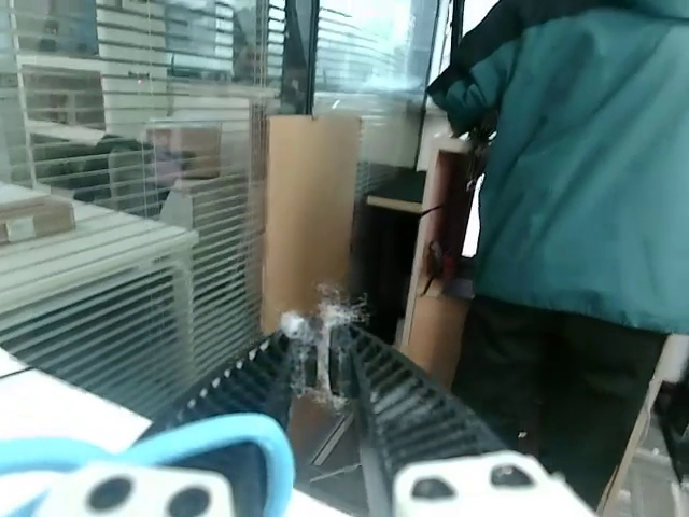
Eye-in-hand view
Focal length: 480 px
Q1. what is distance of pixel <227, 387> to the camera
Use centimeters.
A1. It's roughly 10.5 centimeters from the lens.

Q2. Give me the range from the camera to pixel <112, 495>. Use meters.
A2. Pixel <112, 495> sits about 0.072 meters away.

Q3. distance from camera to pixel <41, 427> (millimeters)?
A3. 403 millimeters from the camera.

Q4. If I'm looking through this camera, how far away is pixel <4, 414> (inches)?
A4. 16.3 inches.

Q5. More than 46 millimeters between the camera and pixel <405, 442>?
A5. Yes.

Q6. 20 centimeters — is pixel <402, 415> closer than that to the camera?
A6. Yes.

